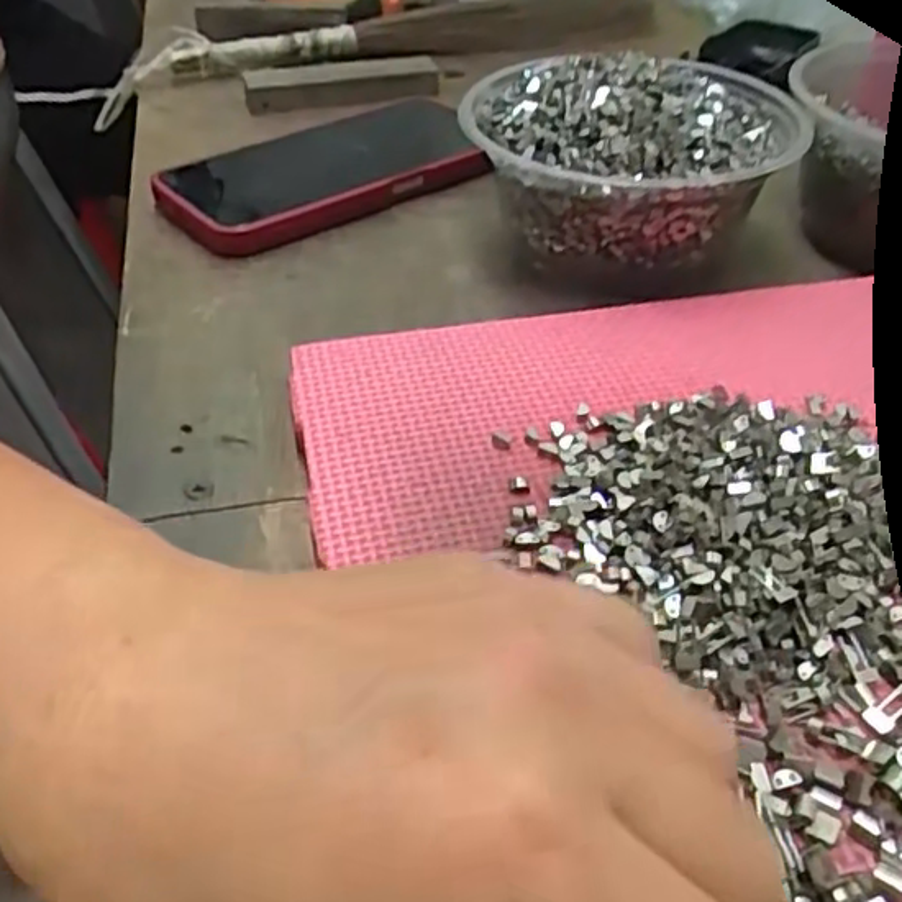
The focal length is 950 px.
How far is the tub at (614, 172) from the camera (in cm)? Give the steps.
Edges: (457, 111), (806, 153)
Actual span ≈ 14.6 cm
Span in the image = √((806 - 457)² + (153 - 111)²) = 352 px
Depth = focal length · actual span / span in the image = 950 · 14.6 / 352 = 39.4 cm
